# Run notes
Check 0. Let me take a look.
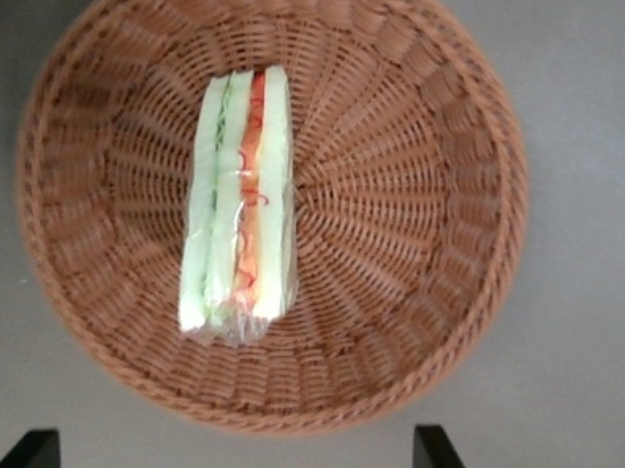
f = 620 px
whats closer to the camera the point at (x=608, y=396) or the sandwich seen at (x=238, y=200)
the sandwich seen at (x=238, y=200)
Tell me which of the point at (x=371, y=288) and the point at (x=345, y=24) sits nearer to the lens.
the point at (x=345, y=24)
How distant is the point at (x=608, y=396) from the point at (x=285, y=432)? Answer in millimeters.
229 mm
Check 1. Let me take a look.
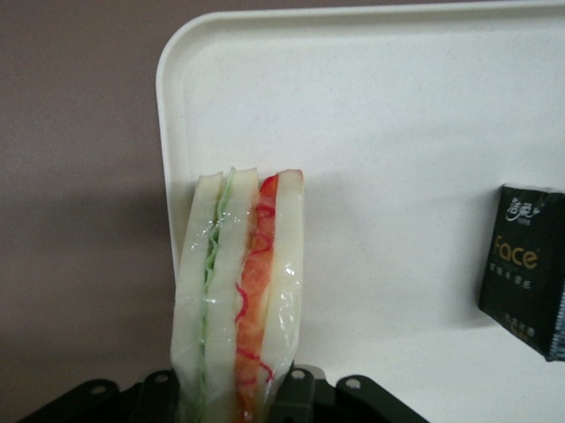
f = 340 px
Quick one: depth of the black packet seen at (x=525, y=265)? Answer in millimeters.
164 mm
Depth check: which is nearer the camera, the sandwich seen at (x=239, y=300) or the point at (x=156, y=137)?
the sandwich seen at (x=239, y=300)
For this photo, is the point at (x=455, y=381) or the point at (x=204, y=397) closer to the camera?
the point at (x=204, y=397)
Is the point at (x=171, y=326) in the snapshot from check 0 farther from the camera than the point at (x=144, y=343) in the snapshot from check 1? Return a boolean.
true
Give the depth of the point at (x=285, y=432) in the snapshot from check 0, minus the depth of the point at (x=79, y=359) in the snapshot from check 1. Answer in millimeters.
190 mm
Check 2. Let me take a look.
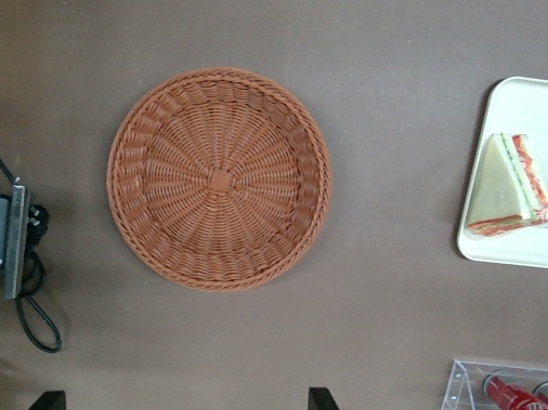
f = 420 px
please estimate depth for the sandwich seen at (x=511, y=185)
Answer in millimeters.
564 mm
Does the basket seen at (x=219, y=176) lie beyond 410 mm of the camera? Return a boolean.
true
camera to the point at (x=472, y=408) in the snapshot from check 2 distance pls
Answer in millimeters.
696 mm
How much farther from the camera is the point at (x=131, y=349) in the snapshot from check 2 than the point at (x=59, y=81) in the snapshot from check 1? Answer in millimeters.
456 mm
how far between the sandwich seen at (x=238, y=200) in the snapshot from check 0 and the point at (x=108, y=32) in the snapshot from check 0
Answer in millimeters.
122 mm
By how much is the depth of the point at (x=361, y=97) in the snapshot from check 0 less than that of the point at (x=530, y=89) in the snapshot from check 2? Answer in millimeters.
250 mm
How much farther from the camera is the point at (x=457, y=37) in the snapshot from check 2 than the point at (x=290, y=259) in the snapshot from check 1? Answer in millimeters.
468 mm
